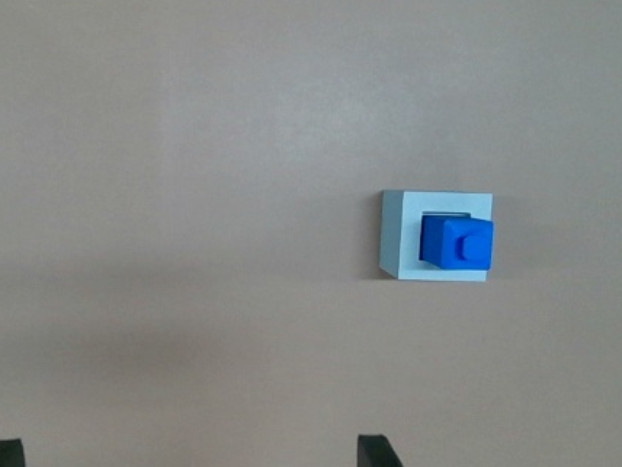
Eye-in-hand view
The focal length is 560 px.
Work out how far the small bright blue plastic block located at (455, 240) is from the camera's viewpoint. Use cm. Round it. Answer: 51 cm
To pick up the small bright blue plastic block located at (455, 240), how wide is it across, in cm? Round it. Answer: 5 cm
